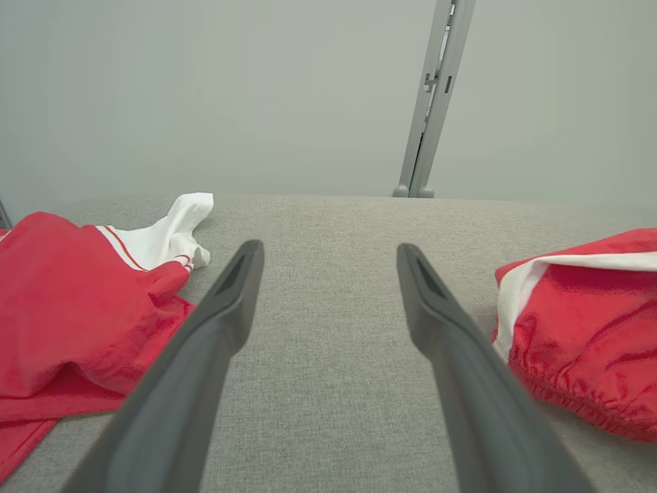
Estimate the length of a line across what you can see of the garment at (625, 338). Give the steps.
Physical size: about 12.7 cm
Endpoints: (625, 233), (625, 436)
Size in pixels = 436 - 233 = 203 px
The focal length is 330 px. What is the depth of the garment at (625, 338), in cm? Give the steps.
Depth = focal length * physical size / size in pixels = 330 * 12.7 / 203 = 20.6 cm
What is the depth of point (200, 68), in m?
0.664
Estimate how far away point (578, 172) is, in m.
0.859
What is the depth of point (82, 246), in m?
0.270
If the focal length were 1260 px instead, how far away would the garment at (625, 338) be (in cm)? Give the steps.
Depth = focal length * physical size / size in pixels = 1260 * 12.7 / 203 = 78.8 cm
